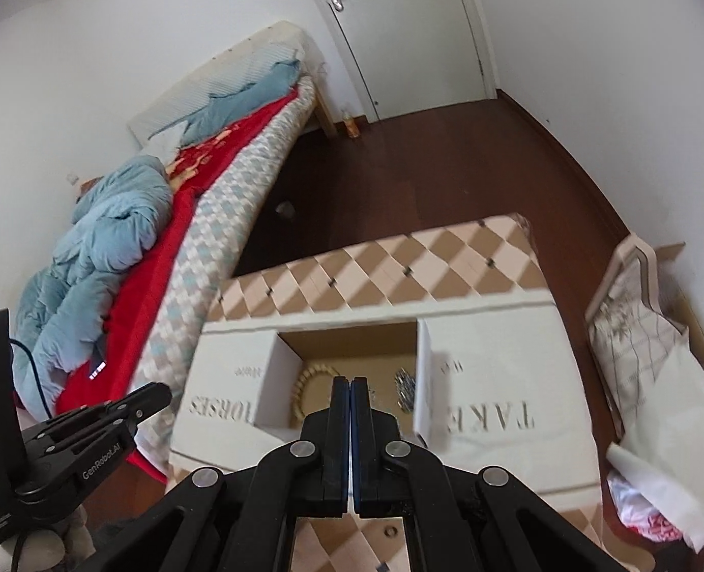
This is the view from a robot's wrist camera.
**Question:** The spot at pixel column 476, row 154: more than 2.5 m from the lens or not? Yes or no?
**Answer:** No.

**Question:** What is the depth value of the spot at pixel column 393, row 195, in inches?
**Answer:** Around 53.0 in.

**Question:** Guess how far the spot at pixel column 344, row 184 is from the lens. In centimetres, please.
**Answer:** Around 154.7 cm.

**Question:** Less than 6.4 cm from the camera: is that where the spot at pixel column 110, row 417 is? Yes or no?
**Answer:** No.

